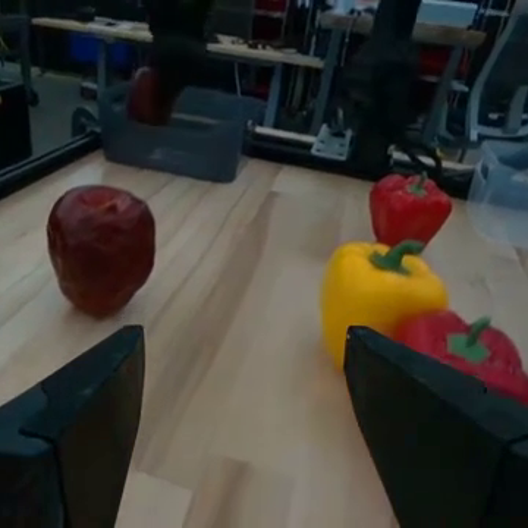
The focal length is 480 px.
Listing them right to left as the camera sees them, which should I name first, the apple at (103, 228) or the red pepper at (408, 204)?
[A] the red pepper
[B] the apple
A
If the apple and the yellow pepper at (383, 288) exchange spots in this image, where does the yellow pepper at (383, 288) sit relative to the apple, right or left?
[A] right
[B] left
B
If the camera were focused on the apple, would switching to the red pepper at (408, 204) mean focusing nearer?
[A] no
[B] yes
A
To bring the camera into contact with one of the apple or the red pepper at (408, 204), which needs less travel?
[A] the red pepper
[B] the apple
B
